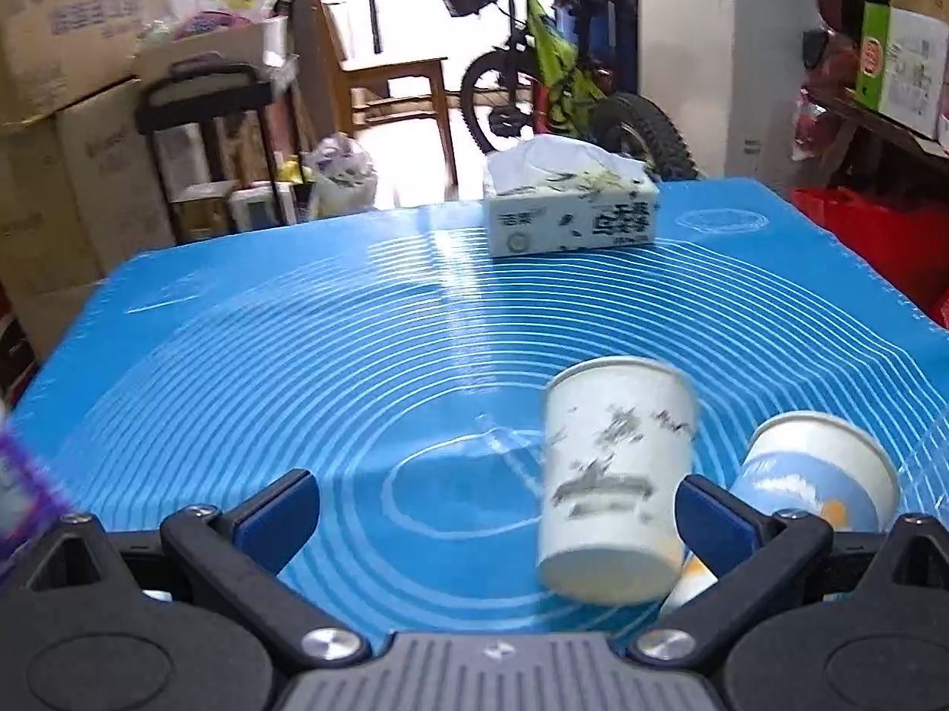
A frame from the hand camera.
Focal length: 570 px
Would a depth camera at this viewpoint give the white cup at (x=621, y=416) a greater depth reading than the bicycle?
No.
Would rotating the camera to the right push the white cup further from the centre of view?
No.
